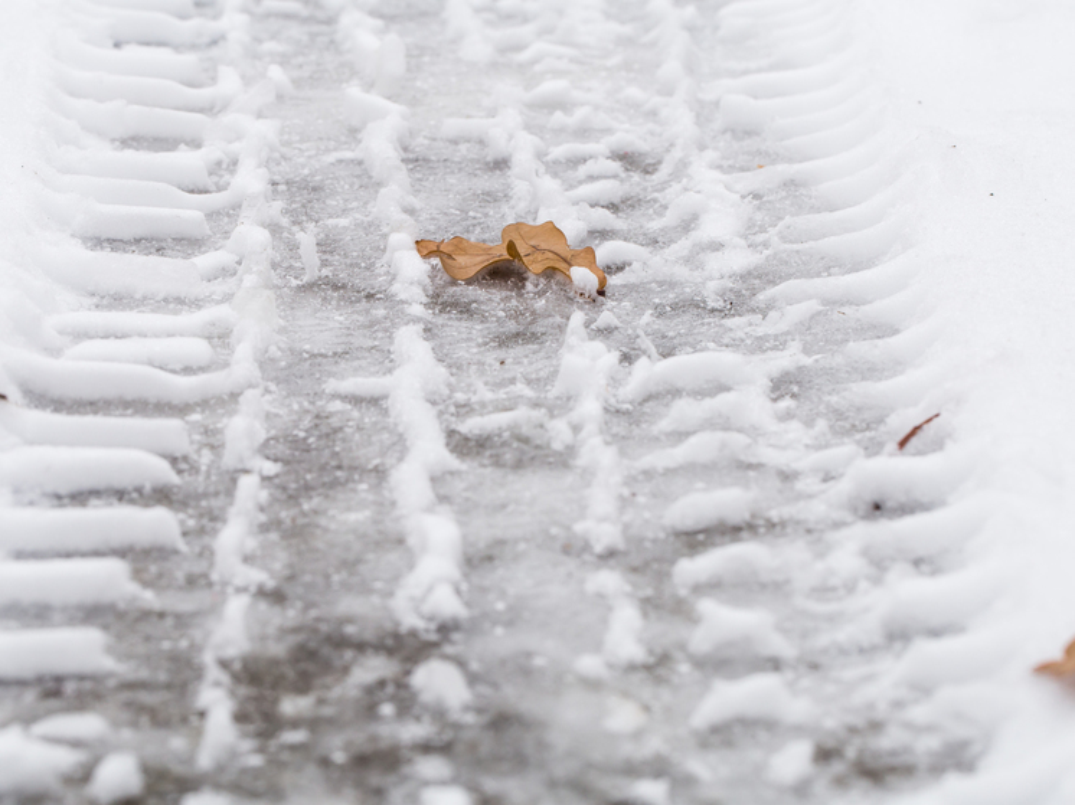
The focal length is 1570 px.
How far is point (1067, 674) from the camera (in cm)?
47.6
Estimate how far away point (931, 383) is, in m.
0.59
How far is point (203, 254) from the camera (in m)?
0.68
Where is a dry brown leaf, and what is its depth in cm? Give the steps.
Pixel: (513, 249)
Endpoints: (415, 246), (595, 255)
Size in the image = √((595 - 415)² + (255 - 246)²) = 180 px
Physical size ≈ 7.8 cm
Distance from the camera = focal length · physical size / size in the image = 1570 · 7.8 / 180 = 68.0 cm
